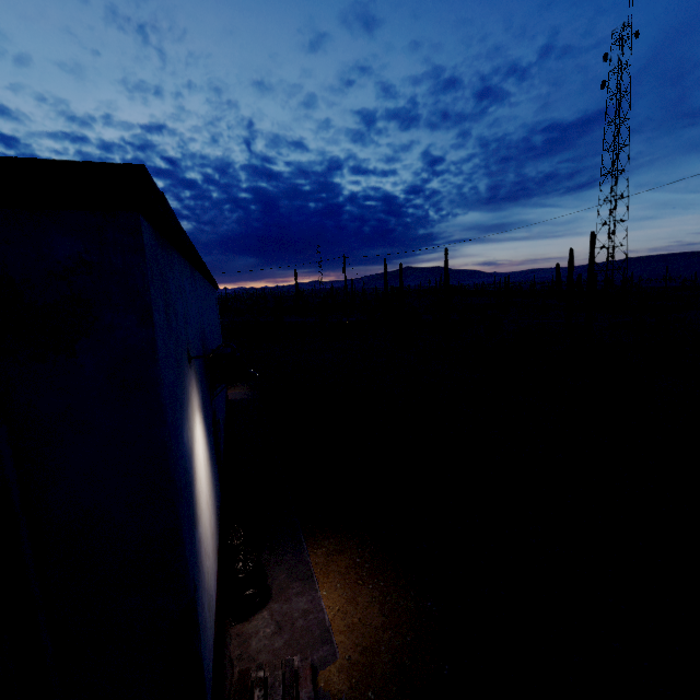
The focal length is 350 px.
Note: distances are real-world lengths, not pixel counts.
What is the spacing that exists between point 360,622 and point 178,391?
3883 millimetres

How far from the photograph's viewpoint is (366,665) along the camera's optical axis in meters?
4.03

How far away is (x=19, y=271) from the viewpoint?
2104 mm

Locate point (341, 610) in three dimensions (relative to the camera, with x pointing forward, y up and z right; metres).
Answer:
(4.76, -3.55, -0.11)

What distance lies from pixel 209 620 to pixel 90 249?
3.51 meters

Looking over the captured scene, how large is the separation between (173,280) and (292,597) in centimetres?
458

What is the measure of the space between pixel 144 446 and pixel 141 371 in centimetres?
53

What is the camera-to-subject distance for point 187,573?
104 inches

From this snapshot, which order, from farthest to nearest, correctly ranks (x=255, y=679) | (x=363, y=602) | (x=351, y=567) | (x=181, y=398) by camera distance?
(x=351, y=567)
(x=363, y=602)
(x=255, y=679)
(x=181, y=398)

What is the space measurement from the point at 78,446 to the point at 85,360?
58 centimetres

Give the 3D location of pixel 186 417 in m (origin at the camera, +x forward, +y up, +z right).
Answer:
(3.34, -0.64, -1.56)

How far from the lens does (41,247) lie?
2.12 m

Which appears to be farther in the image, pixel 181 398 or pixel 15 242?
pixel 181 398

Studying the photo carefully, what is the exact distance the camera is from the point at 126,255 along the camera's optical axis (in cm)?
227

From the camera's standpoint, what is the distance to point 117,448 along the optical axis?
2389 millimetres

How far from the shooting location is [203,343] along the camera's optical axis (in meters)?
6.07

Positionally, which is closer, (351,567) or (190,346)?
(190,346)

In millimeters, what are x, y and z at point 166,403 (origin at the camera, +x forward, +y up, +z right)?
(2516, -381, -1317)

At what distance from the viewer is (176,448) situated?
8.86ft

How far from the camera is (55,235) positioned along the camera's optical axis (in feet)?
7.02

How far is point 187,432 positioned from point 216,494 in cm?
260

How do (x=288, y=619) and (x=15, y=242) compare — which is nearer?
(x=15, y=242)

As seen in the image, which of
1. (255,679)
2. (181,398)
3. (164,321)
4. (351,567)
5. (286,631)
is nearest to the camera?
(164,321)
